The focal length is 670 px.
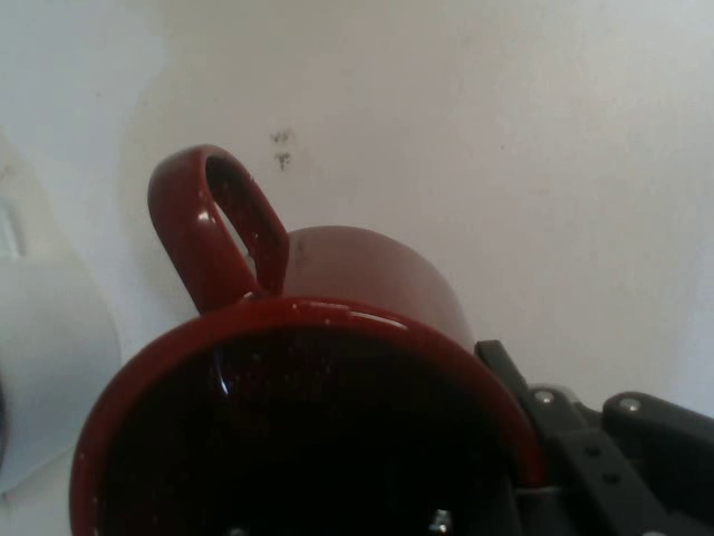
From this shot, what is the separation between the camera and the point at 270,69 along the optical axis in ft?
0.829

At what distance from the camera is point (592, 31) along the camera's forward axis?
0.784 feet

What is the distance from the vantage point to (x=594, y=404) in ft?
0.820

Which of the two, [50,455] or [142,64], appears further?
[142,64]

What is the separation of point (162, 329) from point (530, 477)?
0.185 meters

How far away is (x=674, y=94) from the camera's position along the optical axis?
0.237m

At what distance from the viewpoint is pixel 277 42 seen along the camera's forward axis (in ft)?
0.826

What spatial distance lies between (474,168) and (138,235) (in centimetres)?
13.1

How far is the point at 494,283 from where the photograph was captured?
25.0 cm

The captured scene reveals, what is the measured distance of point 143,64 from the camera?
258mm

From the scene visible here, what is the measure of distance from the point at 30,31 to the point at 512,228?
19.9cm

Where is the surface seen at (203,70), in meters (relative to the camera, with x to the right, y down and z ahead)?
(-0.058, -0.074, 0.256)

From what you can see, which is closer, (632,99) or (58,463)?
(632,99)

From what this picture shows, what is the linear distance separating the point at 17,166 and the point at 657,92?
0.789 feet

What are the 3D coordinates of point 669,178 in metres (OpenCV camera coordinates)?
(0.110, -0.031, 0.240)

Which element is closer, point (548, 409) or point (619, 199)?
point (548, 409)

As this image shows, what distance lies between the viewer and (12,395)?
7.86 inches

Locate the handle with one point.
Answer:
(218, 229)
